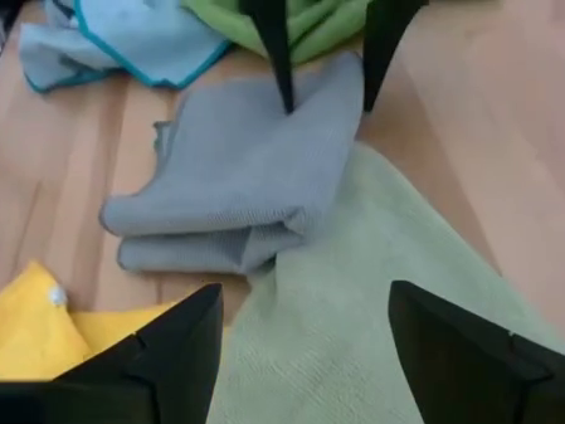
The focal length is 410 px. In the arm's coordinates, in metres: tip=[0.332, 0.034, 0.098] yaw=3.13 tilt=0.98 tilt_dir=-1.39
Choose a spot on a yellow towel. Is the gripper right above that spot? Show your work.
Yellow towel: at (25, 340)
Going straight down, the gripper lands at: (339, 367)
Offset right in the image ≈ -0.176 m
Offset up in the image ≈ 0.031 m
Image right, in the arm's axes = (cos(yaw), sin(yaw)) = (cos(3.13), sin(3.13)) = (-1.000, 0.012)
Image up, in the arm's axes = (-sin(yaw), cos(yaw)) = (-0.012, -1.000)
Move = offset right × image right + offset up × image up = -0.176 × (-1.000, 0.012) + 0.031 × (-0.012, -1.000) = (0.176, -0.033) m
Target = tip + move = (0.332, 0.034) + (0.176, -0.033) = (0.508, 0.001) m
Distance to move = √(0.176² + (-0.033)²) = 0.179 m
Lined up (within 0.02 m)? 0.179 ≥ 0.02, so no
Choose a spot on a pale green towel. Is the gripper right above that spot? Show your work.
Pale green towel: at (312, 395)
Going straight down, the gripper lands at: (339, 367)
Offset right in the image ≈ -0.011 m
Offset up in the image ≈ -0.010 m
Image right, in the arm's axes = (cos(yaw), sin(yaw)) = (cos(3.13), sin(3.13)) = (-1.000, 0.012)
Image up, in the arm's axes = (-sin(yaw), cos(yaw)) = (-0.012, -1.000)
Move = offset right × image right + offset up × image up = -0.011 × (-1.000, 0.012) + (-0.010) × (-0.012, -1.000) = (0.011, 0.010) m
Target = tip + move = (0.332, 0.034) + (0.011, 0.010) = (0.343, 0.044) m
Distance to move = √(0.011² + 0.010²) = 0.015 m
Lined up (within 0.02 m)? 0.015 < 0.02, so yes
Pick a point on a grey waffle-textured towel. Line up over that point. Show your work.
Grey waffle-textured towel: at (232, 205)
Going straight down, the gripper lands at: (339, 367)
Offset right in the image ≈ -0.046 m
Offset up in the image ≈ 0.083 m
Image right, in the arm's axes = (cos(yaw), sin(yaw)) = (cos(3.13), sin(3.13)) = (-1.000, 0.012)
Image up, in the arm's axes = (-sin(yaw), cos(yaw)) = (-0.012, -1.000)
Move = offset right × image right + offset up × image up = -0.046 × (-1.000, 0.012) + 0.083 × (-0.012, -1.000) = (0.045, -0.084) m
Target = tip + move = (0.332, 0.034) + (0.045, -0.084) = (0.377, -0.050) m
Distance to move = √(0.045² + (-0.084)²) = 0.095 m
Lined up already (within 0.02 m)? 0.095 ≥ 0.02, so no
